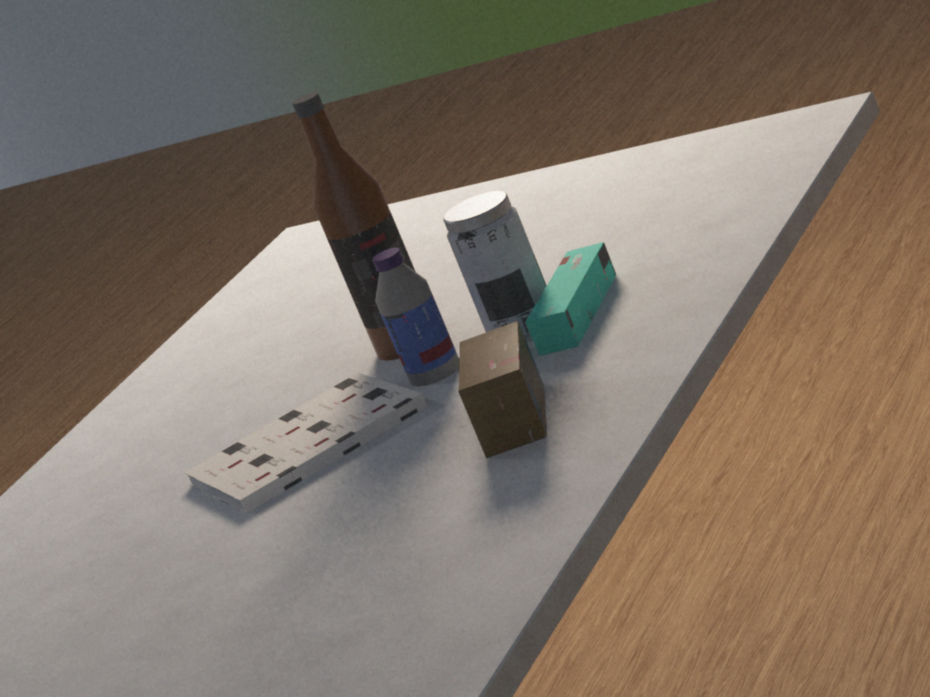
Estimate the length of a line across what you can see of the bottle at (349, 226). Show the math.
Physical size: about 7.5 cm
Edge pixels: (326, 237), (389, 210)
Apparent size = sqrt((389 - 326)^2 + (237 - 210)^2) = 69 px
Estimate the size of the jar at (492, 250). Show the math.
Physical size: about 15.8 cm
Edge pixels: (471, 198), (527, 337)
Apparent size = sqrt((527 - 471)^2 + (337 - 198)^2) = 150 px
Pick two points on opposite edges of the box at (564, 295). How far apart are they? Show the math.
Physical size: about 5.9 cm
Edge pixels: (547, 285), (595, 313)
Apparent size = sqrt((595 - 547)^2 + (313 - 285)^2) = 56 px
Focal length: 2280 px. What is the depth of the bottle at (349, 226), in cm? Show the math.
Depth = focal length * physical size / apparent size = 2280 * 7.5 / 69 = 247.8 cm
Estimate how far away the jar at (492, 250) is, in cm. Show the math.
Depth = focal length * physical size / apparent size = 2280 * 15.8 / 150 = 240.2 cm
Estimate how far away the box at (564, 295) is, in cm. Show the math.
Depth = focal length * physical size / apparent size = 2280 * 5.9 / 56 = 240.2 cm
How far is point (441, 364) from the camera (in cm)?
238.7
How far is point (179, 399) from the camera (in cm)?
265.9
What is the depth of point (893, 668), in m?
3.167
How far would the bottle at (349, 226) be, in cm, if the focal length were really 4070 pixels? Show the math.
Depth = focal length * physical size / apparent size = 4070 * 7.5 / 69 = 442.4 cm
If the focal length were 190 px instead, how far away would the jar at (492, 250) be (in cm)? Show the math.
Depth = focal length * physical size / apparent size = 190 * 15.8 / 150 = 20.0 cm
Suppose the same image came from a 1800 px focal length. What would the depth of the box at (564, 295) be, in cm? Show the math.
Depth = focal length * physical size / apparent size = 1800 * 5.9 / 56 = 189.6 cm
